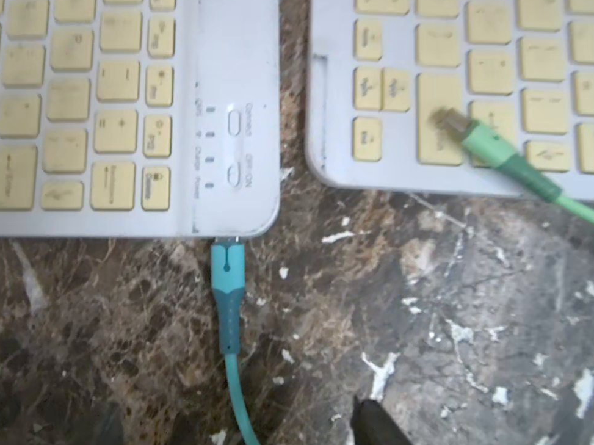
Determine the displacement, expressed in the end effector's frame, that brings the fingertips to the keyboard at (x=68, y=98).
Measured from the fingertips in the gripper frame, the keyboard at (x=68, y=98) lies 5.8 centimetres to the left, 5.1 centimetres up and 7.7 centimetres forward.
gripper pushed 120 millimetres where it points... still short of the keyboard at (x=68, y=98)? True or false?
false
